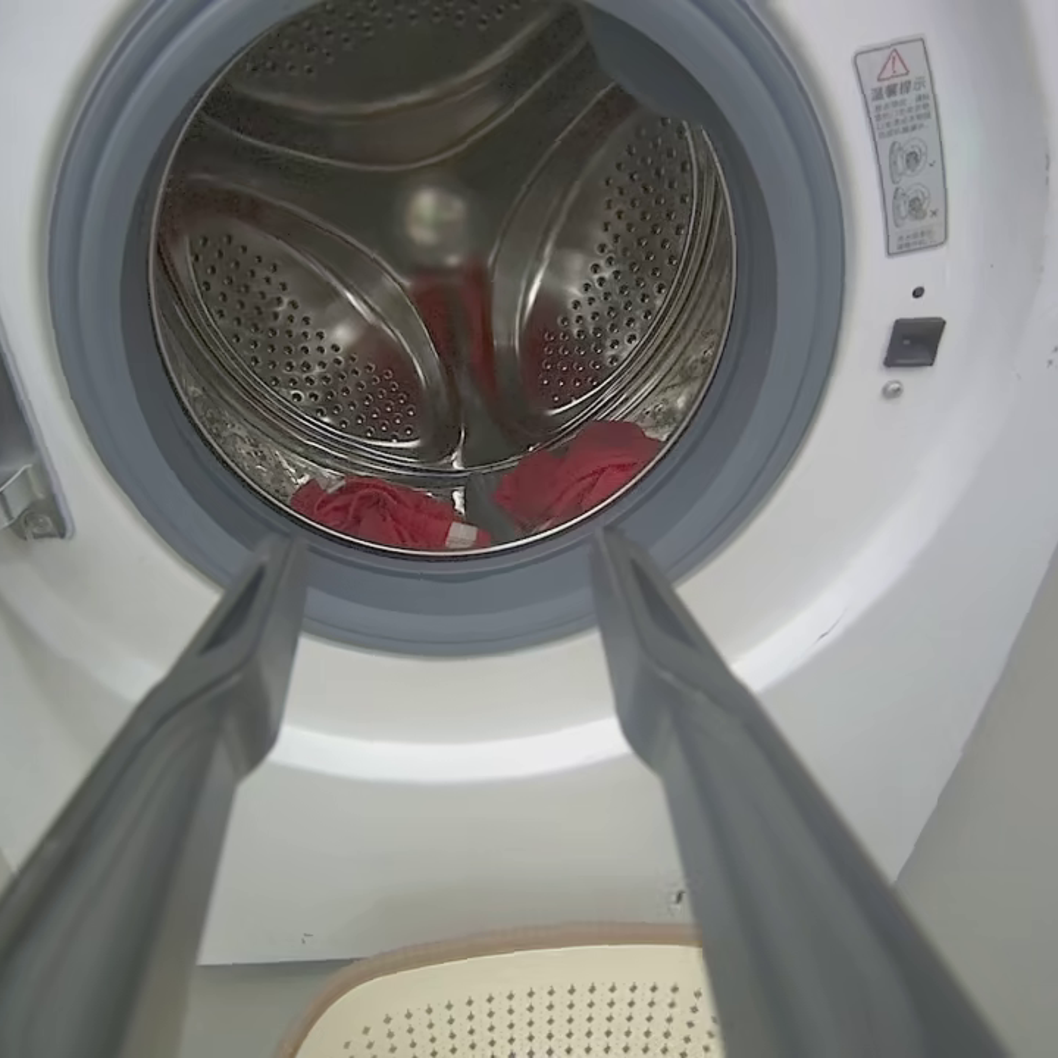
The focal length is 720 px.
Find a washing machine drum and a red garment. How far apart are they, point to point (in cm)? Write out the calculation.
Washing machine drum: pixel (444, 269), depth ≈ 69.1 cm
Red garment: pixel (379, 512), depth ≈ 63.6 cm
Difference across the image ≈ 23.9 cm
Depth difference = 69.1 − 63.6 = 5.5 cm
Total distance = √(difference across the image² + depth difference²) = √(23.9² + 5.5²) = 24.5 cm
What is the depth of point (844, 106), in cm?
27.5
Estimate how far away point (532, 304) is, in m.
0.71
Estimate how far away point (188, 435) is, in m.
0.39
